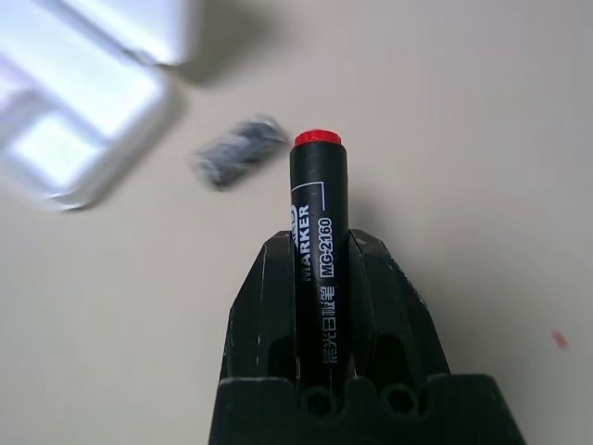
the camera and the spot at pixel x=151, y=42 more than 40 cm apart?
Nope
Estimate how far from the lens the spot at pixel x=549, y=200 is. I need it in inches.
About 7.3 in
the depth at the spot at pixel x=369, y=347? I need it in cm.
About 8.1 cm
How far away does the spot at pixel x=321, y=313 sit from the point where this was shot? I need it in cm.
About 10.3 cm
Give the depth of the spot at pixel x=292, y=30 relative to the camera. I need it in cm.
About 21.3 cm
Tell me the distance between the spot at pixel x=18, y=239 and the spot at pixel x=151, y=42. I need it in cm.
About 11.7 cm
